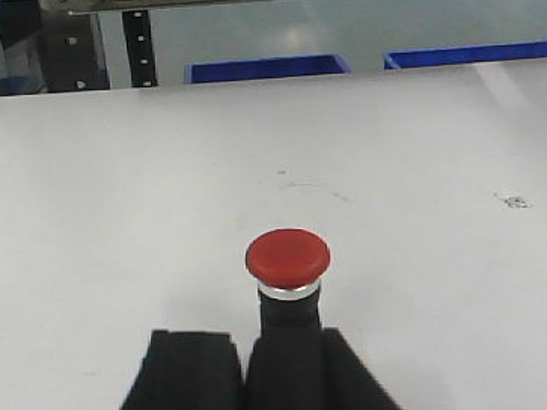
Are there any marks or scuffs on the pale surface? Yes, there are a few small dark marks on it.
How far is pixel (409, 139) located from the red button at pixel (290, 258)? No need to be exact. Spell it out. twenty-six centimetres
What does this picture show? A dark gripper reaches over a white tabletop toward a dark object with a rounded red top.
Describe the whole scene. A mostly bare white surface with a few dark scuffs fills the view, and a dark object with a red, mushroom-like cap and a silvery ring below it stands near the middle. Dark gripper fingers come in from the bottom edge. Beyond the far edge of the surface are blue bin-like shapes, a grey floor and dark metal parts with holes.
